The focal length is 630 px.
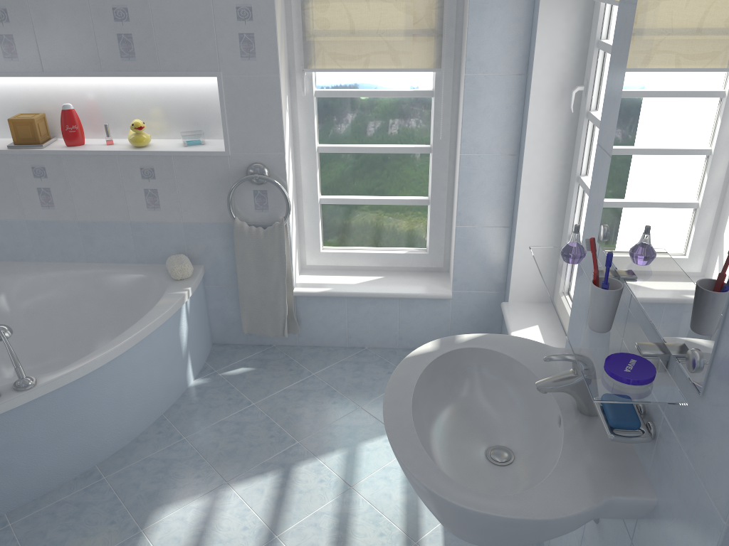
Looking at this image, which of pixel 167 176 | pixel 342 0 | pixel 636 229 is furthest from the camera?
pixel 167 176

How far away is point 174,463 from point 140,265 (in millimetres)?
1023

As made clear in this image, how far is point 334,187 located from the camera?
3033 millimetres

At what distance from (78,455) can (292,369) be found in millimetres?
1001

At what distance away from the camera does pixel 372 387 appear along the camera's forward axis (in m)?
2.89

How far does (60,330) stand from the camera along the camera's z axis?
2994mm

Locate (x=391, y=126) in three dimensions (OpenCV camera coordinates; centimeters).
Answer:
(13, -67, 289)

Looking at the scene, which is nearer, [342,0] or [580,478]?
[580,478]

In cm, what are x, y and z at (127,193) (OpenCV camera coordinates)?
(-109, -36, 290)

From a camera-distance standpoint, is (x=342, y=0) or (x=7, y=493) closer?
(x=7, y=493)

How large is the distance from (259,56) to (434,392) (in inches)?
65.2

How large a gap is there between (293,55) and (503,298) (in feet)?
4.84

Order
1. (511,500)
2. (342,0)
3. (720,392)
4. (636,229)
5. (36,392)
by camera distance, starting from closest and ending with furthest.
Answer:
(720,392)
(511,500)
(636,229)
(36,392)
(342,0)

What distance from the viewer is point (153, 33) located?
2575 millimetres

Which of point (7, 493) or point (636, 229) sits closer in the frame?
point (636, 229)

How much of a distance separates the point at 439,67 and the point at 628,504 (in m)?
2.03

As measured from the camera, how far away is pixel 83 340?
3.02 meters

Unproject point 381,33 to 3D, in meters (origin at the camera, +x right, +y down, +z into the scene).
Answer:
(0.07, -1.02, 2.68)

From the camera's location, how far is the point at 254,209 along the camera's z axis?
2891 millimetres

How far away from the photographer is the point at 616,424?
3.93 feet

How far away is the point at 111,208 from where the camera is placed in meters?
2.94

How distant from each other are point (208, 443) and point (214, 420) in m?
0.15

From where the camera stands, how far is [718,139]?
97 cm
